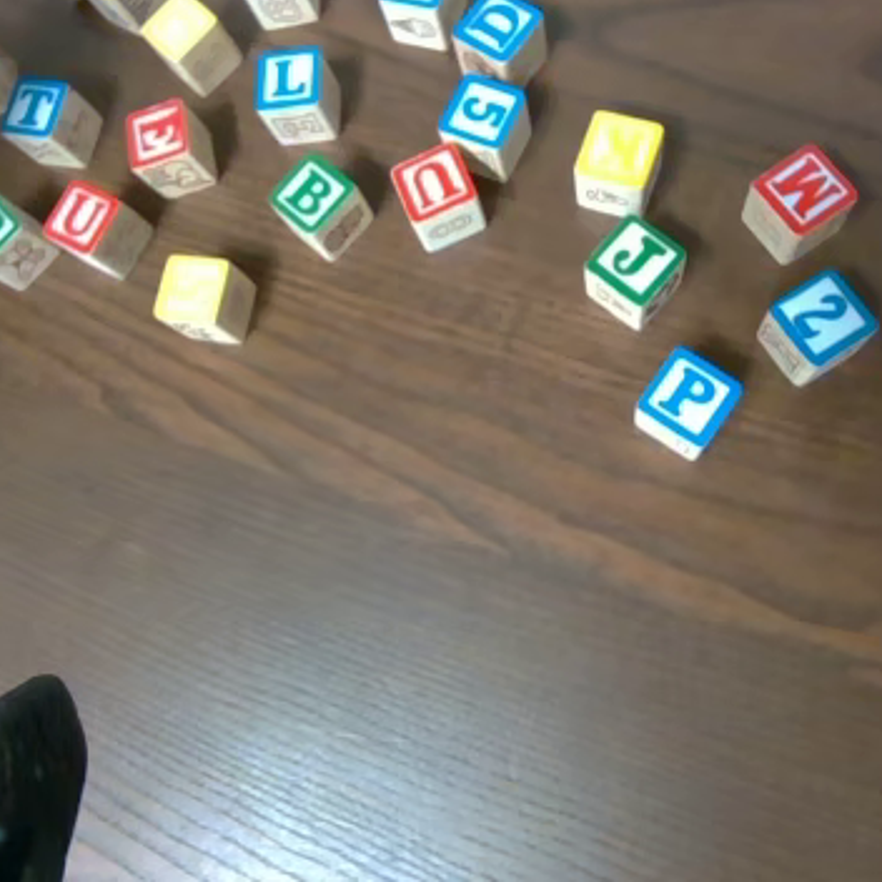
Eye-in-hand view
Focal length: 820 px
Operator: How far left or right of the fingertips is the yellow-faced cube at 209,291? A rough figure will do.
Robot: 12 cm left
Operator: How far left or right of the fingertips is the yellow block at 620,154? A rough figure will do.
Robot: 6 cm right
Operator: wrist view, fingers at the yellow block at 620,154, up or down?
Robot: up
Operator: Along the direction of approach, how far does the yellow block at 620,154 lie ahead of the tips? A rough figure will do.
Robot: 28 cm
